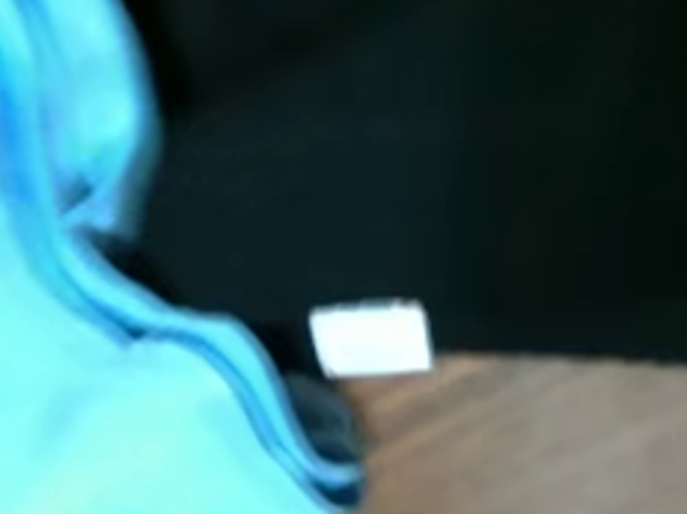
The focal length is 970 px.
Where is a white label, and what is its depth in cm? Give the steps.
Pixel: (370, 334)
Edge pixels: (314, 343), (427, 335)
Span in pixels = √((427 - 314)² + (343 - 335)²) = 113 px
Physical span ≈ 2.9 cm
Depth = focal length · physical span / span in pixels = 970 · 2.9 / 113 = 24.9 cm
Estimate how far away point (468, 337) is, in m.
0.234
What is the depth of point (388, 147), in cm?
21.5
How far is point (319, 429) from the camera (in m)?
0.254
